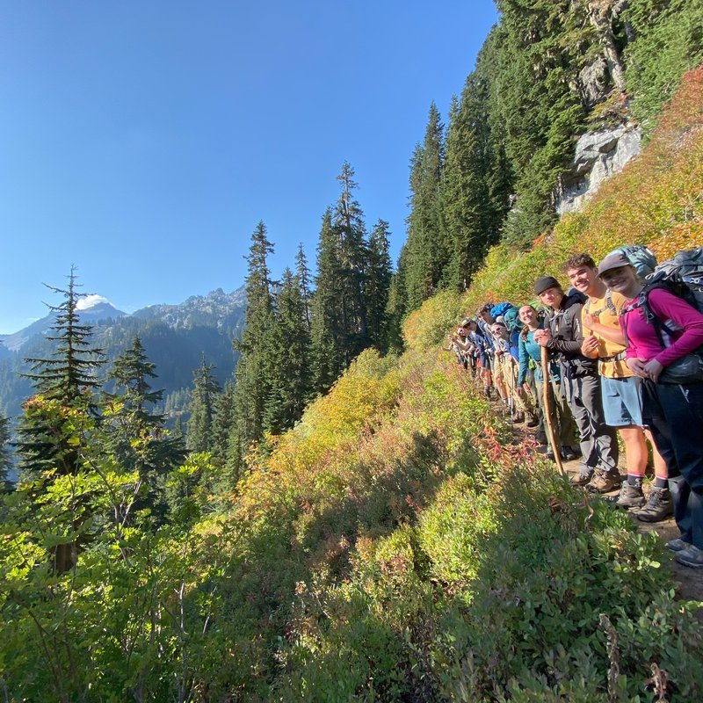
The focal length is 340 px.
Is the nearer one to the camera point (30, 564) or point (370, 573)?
point (30, 564)

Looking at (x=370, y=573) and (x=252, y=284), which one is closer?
(x=370, y=573)

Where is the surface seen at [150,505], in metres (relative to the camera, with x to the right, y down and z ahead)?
(-10.61, 8.15, 18.08)

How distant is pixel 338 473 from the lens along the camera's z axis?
7512 millimetres

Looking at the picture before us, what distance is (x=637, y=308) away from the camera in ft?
8.22

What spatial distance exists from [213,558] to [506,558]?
3497 mm

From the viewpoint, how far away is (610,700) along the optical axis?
1403 millimetres

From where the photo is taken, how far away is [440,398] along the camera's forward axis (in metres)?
7.05

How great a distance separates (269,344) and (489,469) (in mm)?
29947

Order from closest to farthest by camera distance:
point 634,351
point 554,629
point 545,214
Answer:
point 554,629 → point 634,351 → point 545,214

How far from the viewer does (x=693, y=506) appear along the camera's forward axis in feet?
7.69

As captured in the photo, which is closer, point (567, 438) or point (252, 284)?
point (567, 438)

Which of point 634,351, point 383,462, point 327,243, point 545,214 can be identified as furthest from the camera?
point 327,243

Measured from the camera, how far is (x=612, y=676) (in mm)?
1425

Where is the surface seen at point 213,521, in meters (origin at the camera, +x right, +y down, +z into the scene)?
(-1.65, 2.02, 4.07)

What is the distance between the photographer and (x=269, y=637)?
4.21 meters

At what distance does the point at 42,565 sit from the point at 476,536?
128 inches

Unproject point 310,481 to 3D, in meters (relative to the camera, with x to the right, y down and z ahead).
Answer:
(-0.98, 3.10, 8.19)

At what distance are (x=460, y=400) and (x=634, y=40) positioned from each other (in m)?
21.7

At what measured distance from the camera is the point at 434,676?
6.88ft

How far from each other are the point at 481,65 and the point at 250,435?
53.3 meters

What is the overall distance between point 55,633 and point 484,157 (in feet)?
114

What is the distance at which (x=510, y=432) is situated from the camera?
4723 mm
